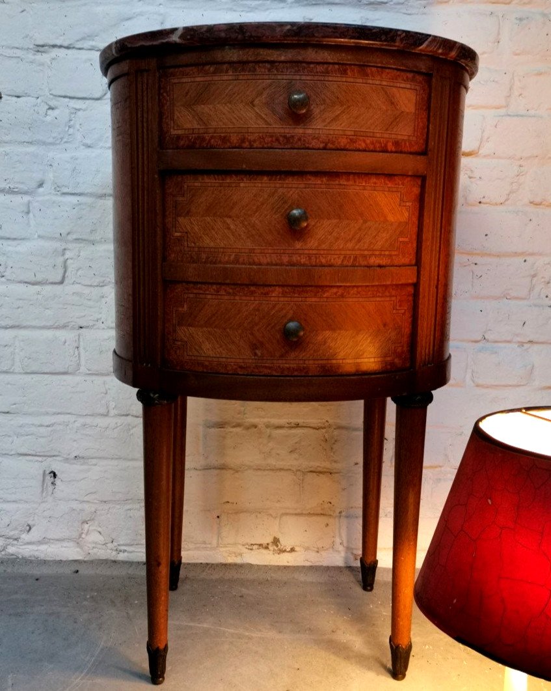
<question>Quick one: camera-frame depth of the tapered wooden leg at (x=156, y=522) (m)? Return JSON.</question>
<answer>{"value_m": 1.32}</answer>
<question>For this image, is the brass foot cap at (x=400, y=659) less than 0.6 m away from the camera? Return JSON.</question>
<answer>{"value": false}</answer>
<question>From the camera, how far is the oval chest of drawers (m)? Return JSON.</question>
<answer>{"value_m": 1.20}</answer>
